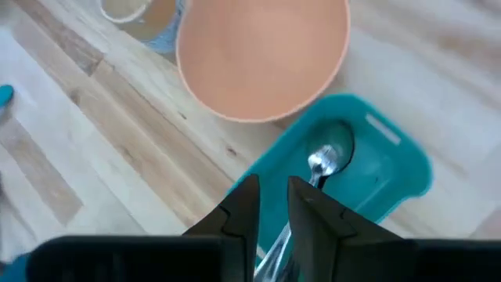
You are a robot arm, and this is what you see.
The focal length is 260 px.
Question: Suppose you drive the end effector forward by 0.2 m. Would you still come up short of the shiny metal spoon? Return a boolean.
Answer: false

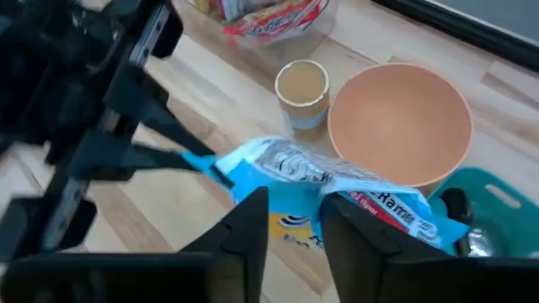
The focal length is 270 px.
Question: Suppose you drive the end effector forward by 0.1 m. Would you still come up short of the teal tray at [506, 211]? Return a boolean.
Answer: true

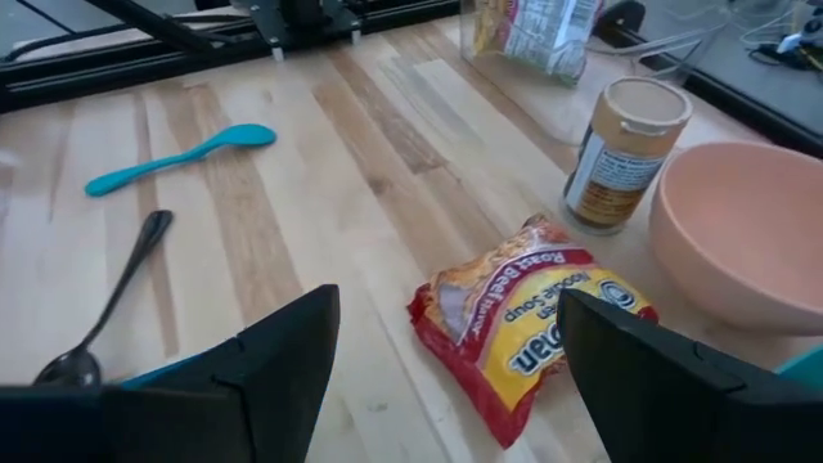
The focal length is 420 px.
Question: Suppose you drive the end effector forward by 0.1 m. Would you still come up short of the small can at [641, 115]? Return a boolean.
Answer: true

